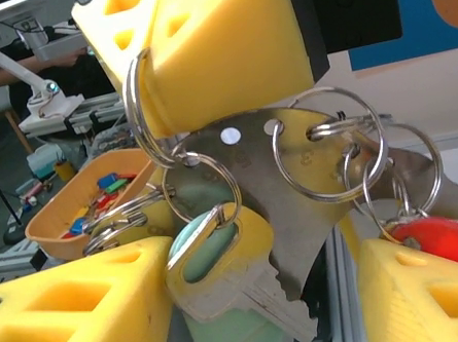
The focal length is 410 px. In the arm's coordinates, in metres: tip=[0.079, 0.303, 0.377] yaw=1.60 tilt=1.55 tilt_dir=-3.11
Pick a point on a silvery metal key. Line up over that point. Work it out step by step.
Silvery metal key: pixel (250, 273)
Going straight down, the gripper lands at: (267, 256)
Offset right in the image: about -0.004 m
Offset up in the image: about -0.002 m
Image right, in the arm's axes = (cos(yaw), sin(yaw)) = (cos(1.60), sin(1.60)) = (-0.029, 1.000)
Image up, in the arm's axes = (-sin(yaw), cos(yaw)) = (-1.000, -0.029)
Move = offset right * image right + offset up * image up = -0.004 * (-0.029, 1.000) + (-0.002) * (-1.000, -0.029) = (0.002, -0.004) m
Target = tip + move = (0.079, 0.303) + (0.002, -0.004) = (0.081, 0.299) m
Length of the move = sqrt(0.002^2 + (-0.004)^2) = 0.004 m
Already lined up (within 0.02 m)? 0.004 < 0.02, so yes
